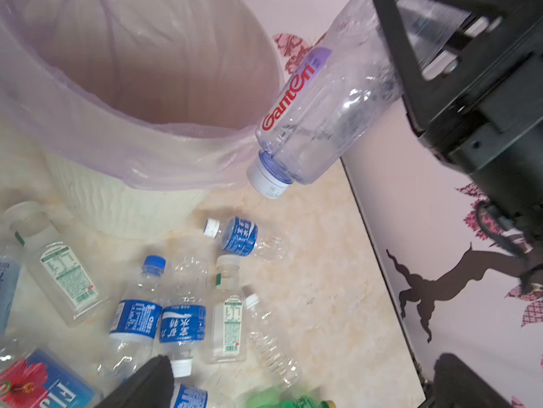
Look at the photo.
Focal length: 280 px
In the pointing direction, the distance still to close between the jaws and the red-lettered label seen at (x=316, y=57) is five inches.
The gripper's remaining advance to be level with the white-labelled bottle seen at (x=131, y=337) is eight inches.
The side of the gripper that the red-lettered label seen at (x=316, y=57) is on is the right.
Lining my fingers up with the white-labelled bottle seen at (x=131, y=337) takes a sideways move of nine inches to the left.
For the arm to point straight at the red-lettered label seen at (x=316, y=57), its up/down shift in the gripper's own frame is four inches up.
